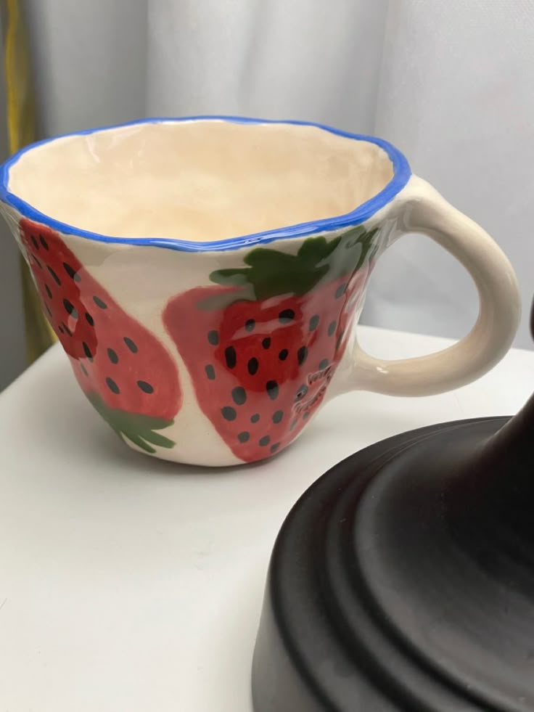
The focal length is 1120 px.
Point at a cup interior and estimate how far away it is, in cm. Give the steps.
Pixel: (199, 177)
Opposite edges: (8, 186), (391, 171)
Apparent size = √((391 - 8)² + (186 - 171)²) = 383 px
Real size ≈ 10.5 cm
Depth = focal length · real size / apparent size = 1120 · 10.5 / 383 = 30.7 cm
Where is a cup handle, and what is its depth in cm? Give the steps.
Pixel: (491, 306)
Opposite edges: (426, 393), (467, 217)
Apparent size = √((467 - 426)² + (393 - 217)²) = 181 px
Real size ≈ 4.2 cm
Depth = focal length · real size / apparent size = 1120 · 4.2 / 181 = 26.0 cm
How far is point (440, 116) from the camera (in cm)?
34.4
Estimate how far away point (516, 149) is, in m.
0.348
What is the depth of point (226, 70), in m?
0.340
